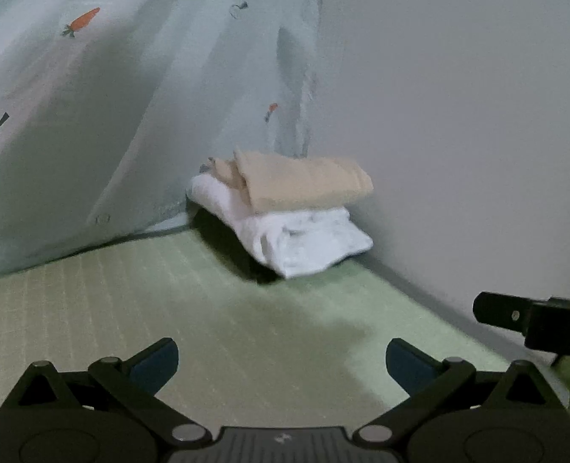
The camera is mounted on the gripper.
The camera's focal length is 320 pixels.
### quick check: the spot at (83, 128) or the spot at (145, 197) closer to cam?
a. the spot at (145, 197)
b. the spot at (83, 128)
b

### Which of the spot at (205, 178) and the spot at (257, 240) is at the greater distance from the camera?
a. the spot at (257, 240)
b. the spot at (205, 178)
b

### Depth estimate for the spot at (557, 271), please.
a. 28 in
b. 14 in
c. 57 in
d. 115 in
b

### What's the camera depth reading for the spot at (369, 357)?
a. 6 in
b. 10 in
c. 28 in
d. 17 in
d

### Judging from the image, how far is the spot at (369, 357) from the spot at (557, 271)?
a. 6 in
b. 13 in
c. 3 in
b

